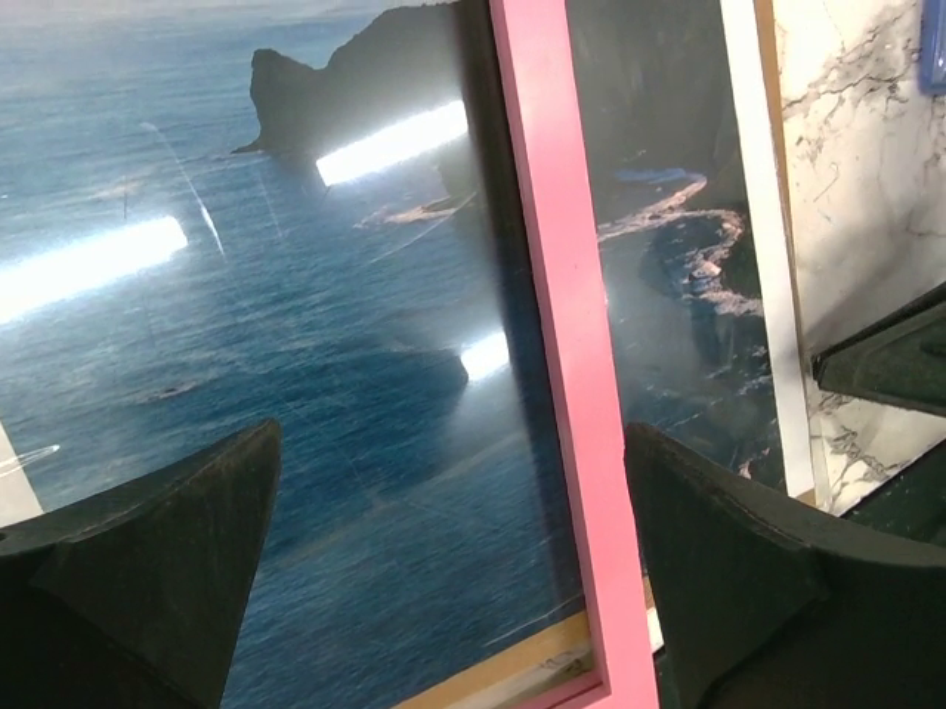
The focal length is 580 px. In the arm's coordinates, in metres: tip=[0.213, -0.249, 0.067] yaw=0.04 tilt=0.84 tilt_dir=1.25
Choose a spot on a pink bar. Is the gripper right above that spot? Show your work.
Pink bar: pixel (534, 45)
Going straight down, the gripper lands at: (402, 404)
Error right in the image ≈ 0.036 m
Error up in the image ≈ 0.112 m
Image right, in the arm's axes = (cos(yaw), sin(yaw)) = (cos(0.04), sin(0.04)) = (0.999, 0.040)
Image up, in the arm's axes = (-sin(yaw), cos(yaw)) = (-0.040, 0.999)
Move = error right · image right + error up · image up = 0.036 · (0.999, 0.040) + 0.112 · (-0.040, 0.999) = (0.031, 0.113) m
Goal = tip + move = (0.213, -0.249) + (0.031, 0.113) = (0.244, -0.136) m
Distance to move = √(0.031² + 0.113²) = 0.117 m
Lined up (within 0.02 m)? 0.117 ≥ 0.02, so no
